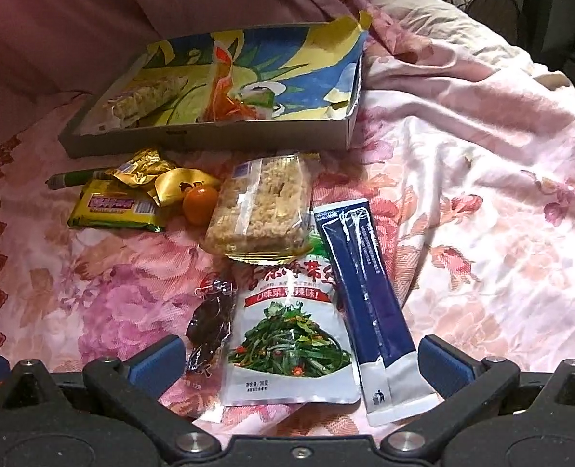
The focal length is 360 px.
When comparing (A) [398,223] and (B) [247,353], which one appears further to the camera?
(A) [398,223]

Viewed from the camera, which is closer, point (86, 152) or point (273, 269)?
point (273, 269)

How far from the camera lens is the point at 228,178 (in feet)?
1.026

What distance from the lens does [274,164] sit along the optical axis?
0.306m

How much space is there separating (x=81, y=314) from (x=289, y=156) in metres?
0.222

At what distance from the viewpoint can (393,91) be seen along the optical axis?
382 millimetres

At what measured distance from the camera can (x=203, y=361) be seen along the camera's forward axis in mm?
227

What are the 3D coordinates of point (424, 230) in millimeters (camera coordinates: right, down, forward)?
(106, -3, 267)

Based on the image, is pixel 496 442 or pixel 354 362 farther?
pixel 354 362

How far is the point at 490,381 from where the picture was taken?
0.072 metres

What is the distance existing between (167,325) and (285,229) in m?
0.112

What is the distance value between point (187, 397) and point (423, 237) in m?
0.207

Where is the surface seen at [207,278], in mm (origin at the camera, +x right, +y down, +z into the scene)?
(-61, 34, 272)

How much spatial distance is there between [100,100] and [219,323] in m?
0.393

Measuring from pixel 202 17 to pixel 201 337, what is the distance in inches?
23.46

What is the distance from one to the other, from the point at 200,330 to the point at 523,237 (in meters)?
0.268

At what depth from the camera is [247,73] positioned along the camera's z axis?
445 millimetres

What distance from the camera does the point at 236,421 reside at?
0.639 ft

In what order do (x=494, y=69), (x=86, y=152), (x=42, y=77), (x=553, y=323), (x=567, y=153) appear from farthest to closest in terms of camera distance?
(x=42, y=77) > (x=86, y=152) > (x=494, y=69) > (x=567, y=153) > (x=553, y=323)

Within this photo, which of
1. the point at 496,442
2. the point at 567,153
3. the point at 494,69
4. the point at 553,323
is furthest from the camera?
the point at 494,69

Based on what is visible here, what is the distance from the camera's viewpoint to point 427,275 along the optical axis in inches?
9.92

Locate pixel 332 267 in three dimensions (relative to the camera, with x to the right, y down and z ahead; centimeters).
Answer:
(3.3, 2.5, 26.2)

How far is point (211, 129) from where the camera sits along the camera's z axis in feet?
1.080
